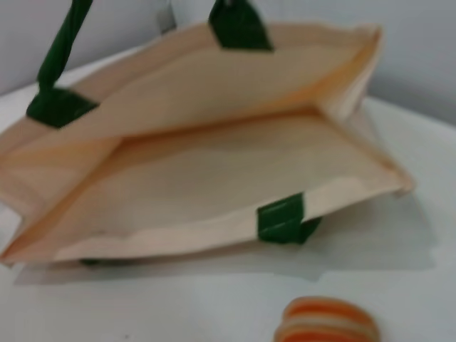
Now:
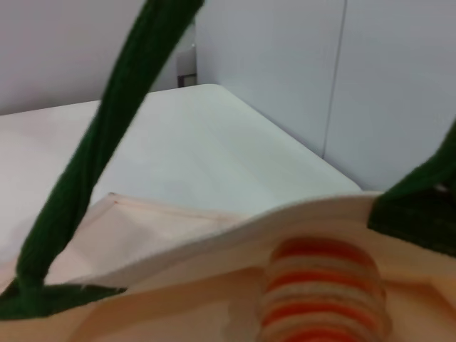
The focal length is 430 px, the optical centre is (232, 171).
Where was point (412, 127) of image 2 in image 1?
[342, 16]
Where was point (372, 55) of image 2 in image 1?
out of view
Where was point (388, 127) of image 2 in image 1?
[327, 22]
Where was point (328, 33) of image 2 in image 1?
out of view
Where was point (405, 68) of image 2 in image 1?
out of view
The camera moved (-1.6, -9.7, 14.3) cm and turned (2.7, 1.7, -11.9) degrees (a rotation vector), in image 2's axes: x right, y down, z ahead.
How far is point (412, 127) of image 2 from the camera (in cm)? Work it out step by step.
Match in image 1: (342, 16)
Lens distortion: small
Without the rotation = (342, 16) rotated by (-2.7, -1.7, 11.9) degrees = (354, 63)
Disparity in y = 63 − 127 = -64 px
Pixels from centre = 63 − 171 = -108 px
Depth = (focal length × move down − pixels from centre × move ahead) / disparity = (430 × (-9.7) − (-108) × 14.3) / (-64) = (-4171 − (-1544.4)) / (-64) = -2626.6 / (-64) = 41.0 cm
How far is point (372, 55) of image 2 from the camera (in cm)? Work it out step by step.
Match in image 1: out of view, so can't triangulate
Depth by eye ≈ 44.1 cm
